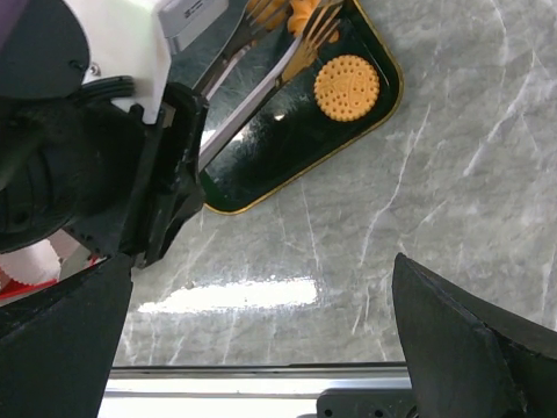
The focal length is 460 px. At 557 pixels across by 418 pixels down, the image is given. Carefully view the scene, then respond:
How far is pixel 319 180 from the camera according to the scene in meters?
0.36

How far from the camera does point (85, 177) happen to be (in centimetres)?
19.2

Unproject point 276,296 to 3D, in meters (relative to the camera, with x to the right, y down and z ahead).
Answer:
(-0.002, 0.073, 0.382)

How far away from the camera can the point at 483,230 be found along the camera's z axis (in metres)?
0.34

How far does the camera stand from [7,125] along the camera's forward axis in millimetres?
112

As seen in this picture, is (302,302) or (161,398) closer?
(302,302)

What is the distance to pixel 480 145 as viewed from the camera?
0.33 m

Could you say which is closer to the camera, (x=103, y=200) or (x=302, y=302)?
(x=103, y=200)

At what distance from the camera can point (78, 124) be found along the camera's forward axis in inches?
7.37

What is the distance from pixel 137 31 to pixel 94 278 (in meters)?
0.10

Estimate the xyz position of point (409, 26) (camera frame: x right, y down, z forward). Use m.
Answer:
(0.097, -0.136, 0.339)

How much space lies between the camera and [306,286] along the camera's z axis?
0.37m

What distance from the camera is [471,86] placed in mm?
330

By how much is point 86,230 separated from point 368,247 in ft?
0.69

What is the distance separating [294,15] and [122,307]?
27.9 centimetres

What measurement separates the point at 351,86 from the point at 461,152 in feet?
0.31

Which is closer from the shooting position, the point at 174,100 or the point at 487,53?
the point at 174,100

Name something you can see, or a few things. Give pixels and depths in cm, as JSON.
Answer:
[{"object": "round orange cookie", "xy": [347, 87], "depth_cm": 33.9}, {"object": "irregular orange cookie", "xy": [302, 17], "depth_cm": 34.3}, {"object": "grey marble tabletop", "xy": [475, 108], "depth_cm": 33.0}]
